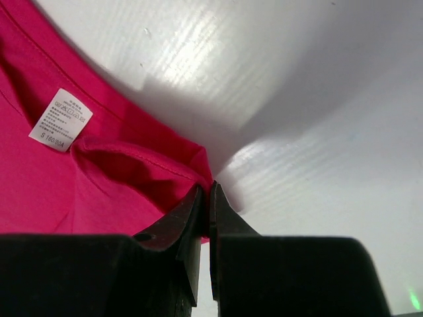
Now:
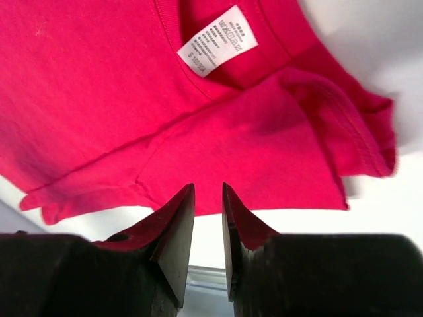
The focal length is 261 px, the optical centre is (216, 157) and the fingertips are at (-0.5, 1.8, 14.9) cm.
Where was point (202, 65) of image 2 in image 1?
[59, 141]
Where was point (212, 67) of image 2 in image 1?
[70, 140]
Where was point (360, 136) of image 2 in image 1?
[192, 180]
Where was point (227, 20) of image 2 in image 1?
[60, 100]
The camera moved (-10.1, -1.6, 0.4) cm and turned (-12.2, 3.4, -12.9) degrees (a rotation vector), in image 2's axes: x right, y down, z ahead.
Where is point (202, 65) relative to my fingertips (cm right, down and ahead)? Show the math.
Same point in image 1: (59, 141)
Lens distortion: small
Corrected for the turn = (59, 141) rotated by (12.2, -3.4, 12.9) degrees = (43, 42)
Disparity in x = 43 - 202 = -159 px
Pixels from centre = 43 - 216 = -173 px
Depth = (focal length * move right - pixels from centre * move ahead) / disparity = (261 * (-10.1) - (-173) * 0.4) / (-159) = (-2636.1 - (-69.2)) / (-159) = -2566.9 / (-159) = 16.1 cm
Right of the camera = (x - centre x) * depth / focal length = (202 - 216) * 16.1 / 261 = -0.9 cm
Down from the camera = (y - centre y) * depth / focal length = (65 - 157) * 16.1 / 261 = -5.7 cm
Offset = (right, down, depth) - fingertips = (-0.9, -5.7, 16.1) - (-0.5, 1.8, 14.9) = (-0.4, -7.5, 1.2) cm
Would closing now pinch that exact spot? no
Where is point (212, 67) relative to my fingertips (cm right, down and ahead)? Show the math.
Same point in image 1: (70, 140)
Lens distortion: small
Corrected for the turn = (70, 140) rotated by (12.2, -3.4, 12.9) degrees = (55, 44)
Disparity in x = 55 - 212 = -157 px
Pixels from centre = 55 - 216 = -161 px
Depth = (focal length * move right - pixels from centre * move ahead) / disparity = (261 * (-10.1) - (-161) * 0.4) / (-157) = (-2636.1 - (-64.4)) / (-157) = -2571.7 / (-157) = 16.4 cm
Right of the camera = (x - centre x) * depth / focal length = (212 - 216) * 16.4 / 261 = -0.3 cm
Down from the camera = (y - centre y) * depth / focal length = (67 - 157) * 16.4 / 261 = -5.7 cm
Offset = (right, down, depth) - fingertips = (-0.3, -5.7, 16.4) - (-0.5, 1.8, 14.9) = (0.2, -7.5, 1.5) cm
Would closing now pinch that exact spot? no
